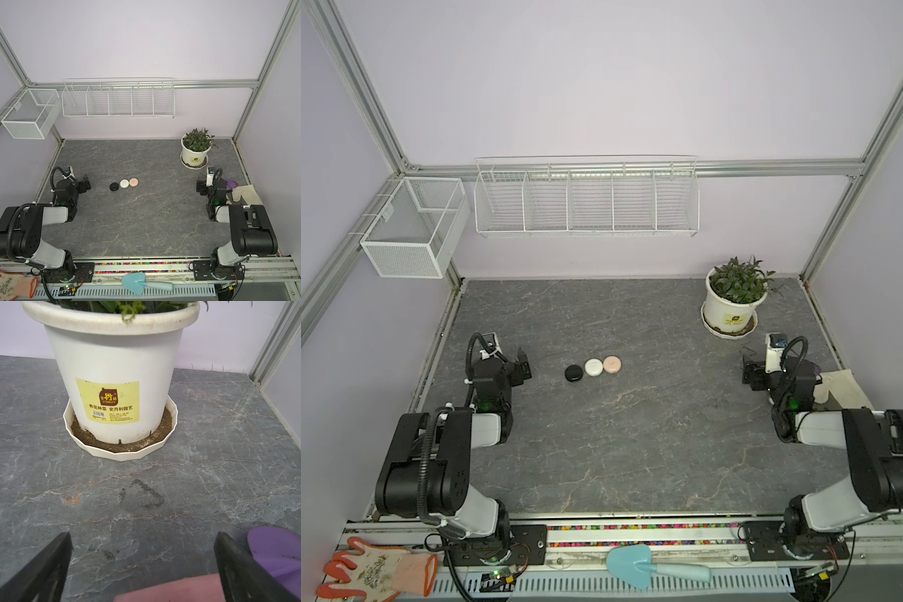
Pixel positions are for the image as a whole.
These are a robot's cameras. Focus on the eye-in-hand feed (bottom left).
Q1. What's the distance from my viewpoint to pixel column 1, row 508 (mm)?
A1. 166 mm

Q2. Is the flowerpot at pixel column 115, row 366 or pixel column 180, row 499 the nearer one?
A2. The flowerpot at pixel column 115, row 366

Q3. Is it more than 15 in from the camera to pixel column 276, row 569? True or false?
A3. False

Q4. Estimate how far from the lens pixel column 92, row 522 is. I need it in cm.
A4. 16.7 cm

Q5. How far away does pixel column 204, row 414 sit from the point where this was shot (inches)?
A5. 11.3 in

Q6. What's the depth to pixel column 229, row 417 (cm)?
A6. 28.8 cm

